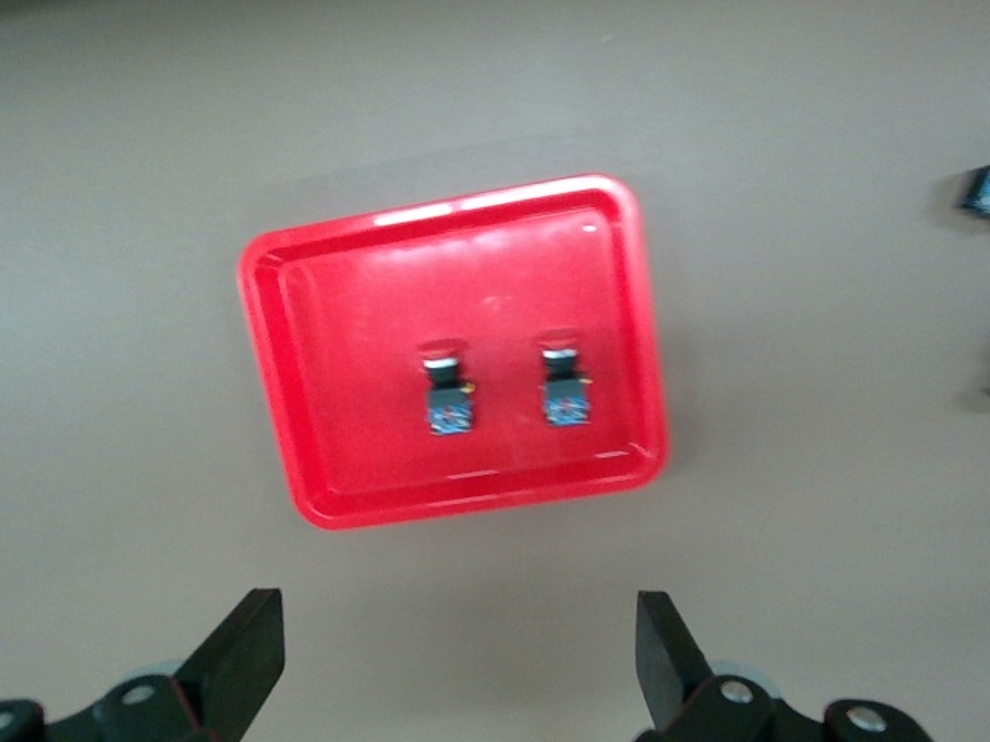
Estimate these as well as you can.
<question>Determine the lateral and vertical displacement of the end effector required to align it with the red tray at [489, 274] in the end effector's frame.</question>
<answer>0.1cm to the right / 11.9cm up</answer>
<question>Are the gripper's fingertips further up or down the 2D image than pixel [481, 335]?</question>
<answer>down</answer>
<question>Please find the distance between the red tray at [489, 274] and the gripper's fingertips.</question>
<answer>37.7cm</answer>
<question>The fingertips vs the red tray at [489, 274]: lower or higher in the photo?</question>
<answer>lower</answer>
